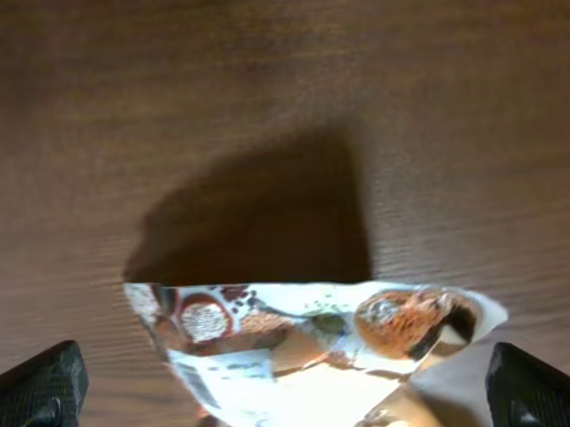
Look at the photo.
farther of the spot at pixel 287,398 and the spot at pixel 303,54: the spot at pixel 303,54
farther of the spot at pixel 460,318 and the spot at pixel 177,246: the spot at pixel 177,246
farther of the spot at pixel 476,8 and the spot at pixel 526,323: the spot at pixel 526,323
